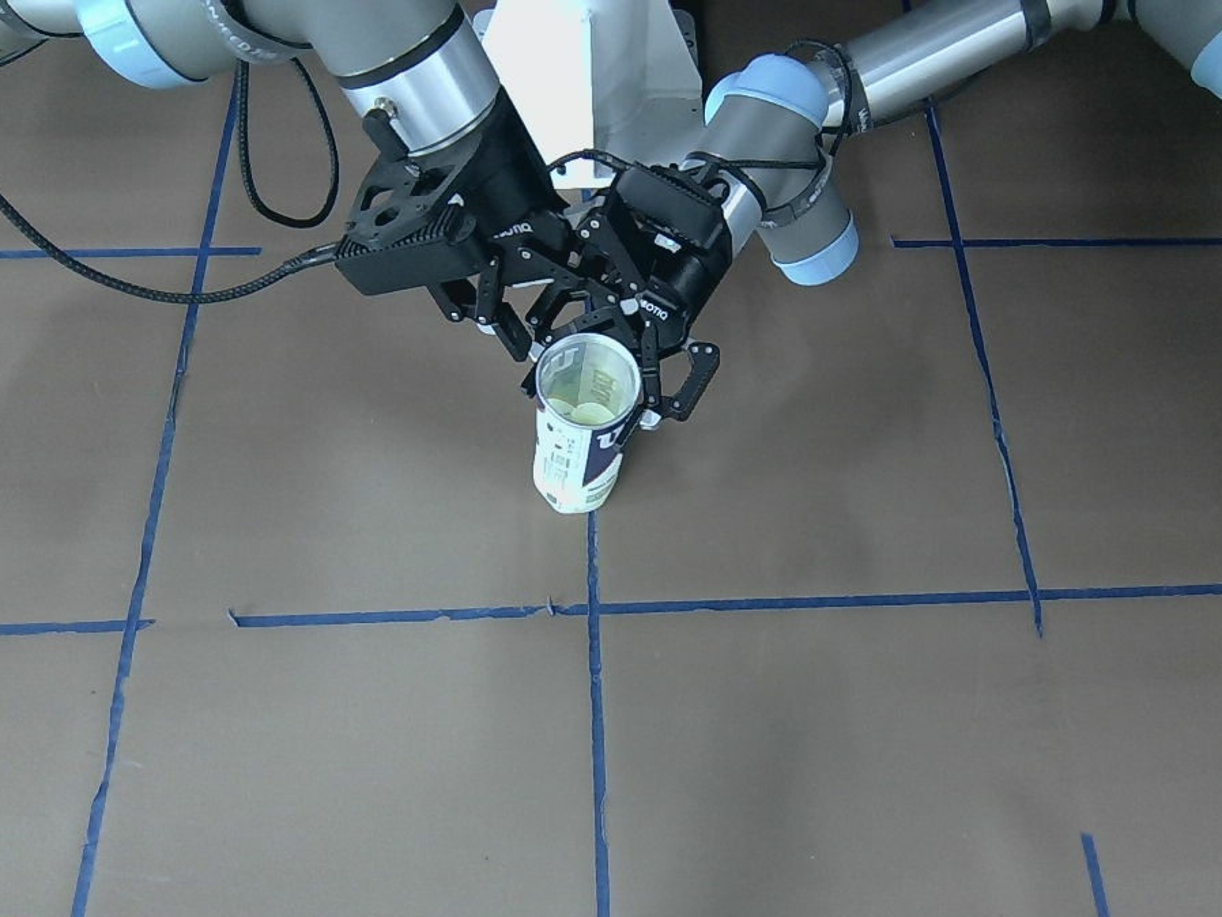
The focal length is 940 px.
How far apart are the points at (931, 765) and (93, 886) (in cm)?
67.3
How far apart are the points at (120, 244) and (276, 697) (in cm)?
52.0
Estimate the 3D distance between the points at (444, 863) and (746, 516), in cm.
39.5
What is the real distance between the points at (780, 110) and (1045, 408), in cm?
42.7
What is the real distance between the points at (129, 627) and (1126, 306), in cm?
102.4
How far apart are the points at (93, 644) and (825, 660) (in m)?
0.632
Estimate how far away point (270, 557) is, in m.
0.843
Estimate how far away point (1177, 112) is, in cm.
112.1
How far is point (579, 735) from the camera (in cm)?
78.9
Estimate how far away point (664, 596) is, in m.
0.842
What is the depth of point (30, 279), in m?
0.954
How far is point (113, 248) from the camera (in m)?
0.964
